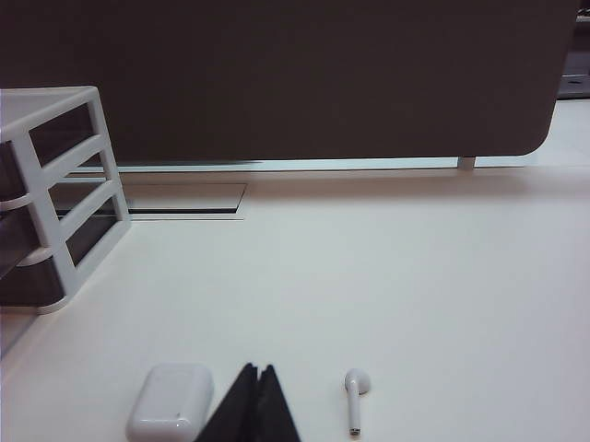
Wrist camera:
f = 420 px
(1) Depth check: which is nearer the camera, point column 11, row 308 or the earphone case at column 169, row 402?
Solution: The earphone case at column 169, row 402
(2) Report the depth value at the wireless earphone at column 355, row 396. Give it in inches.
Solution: 10.6 inches
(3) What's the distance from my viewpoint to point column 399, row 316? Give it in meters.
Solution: 0.342 meters
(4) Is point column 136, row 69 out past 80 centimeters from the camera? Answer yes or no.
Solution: No
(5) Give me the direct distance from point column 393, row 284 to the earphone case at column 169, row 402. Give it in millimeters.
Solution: 212 millimeters
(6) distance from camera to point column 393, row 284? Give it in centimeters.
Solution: 37.8 centimeters
